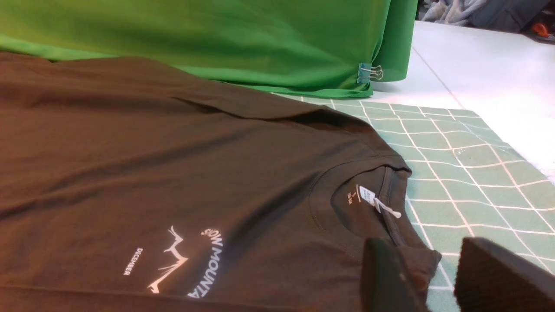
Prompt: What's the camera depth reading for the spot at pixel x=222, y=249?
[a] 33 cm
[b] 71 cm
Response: [a]

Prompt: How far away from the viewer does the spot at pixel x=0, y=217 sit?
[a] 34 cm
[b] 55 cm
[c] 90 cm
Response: [a]

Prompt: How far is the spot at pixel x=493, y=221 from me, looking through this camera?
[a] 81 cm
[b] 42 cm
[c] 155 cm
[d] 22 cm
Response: [b]

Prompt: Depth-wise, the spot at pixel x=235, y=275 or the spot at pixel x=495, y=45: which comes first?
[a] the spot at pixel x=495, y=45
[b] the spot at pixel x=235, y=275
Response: [b]

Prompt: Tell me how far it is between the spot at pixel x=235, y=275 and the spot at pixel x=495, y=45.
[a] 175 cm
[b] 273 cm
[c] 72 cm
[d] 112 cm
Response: [d]

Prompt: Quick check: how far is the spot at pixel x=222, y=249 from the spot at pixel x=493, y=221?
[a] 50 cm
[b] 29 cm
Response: [b]

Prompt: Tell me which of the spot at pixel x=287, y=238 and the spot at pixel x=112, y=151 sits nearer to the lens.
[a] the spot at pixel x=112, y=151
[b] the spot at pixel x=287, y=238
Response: [b]

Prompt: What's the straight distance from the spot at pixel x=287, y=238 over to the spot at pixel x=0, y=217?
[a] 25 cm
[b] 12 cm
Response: [a]

